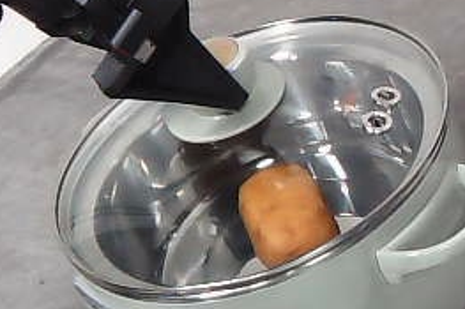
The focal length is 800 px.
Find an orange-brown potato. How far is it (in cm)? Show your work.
Position in the image: (285, 214)
Edge pixels: (248, 229), (320, 192)
Span in pixels = sqrt((320 - 248)^2 + (229 - 192)^2) = 81 px
Real span: about 4.9 cm
Distance = focal length * real span / span in pixels = 800 * 4.9 / 81 = 48.4 cm
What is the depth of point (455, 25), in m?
0.744
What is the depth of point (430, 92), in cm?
45.1
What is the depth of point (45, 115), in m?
0.847
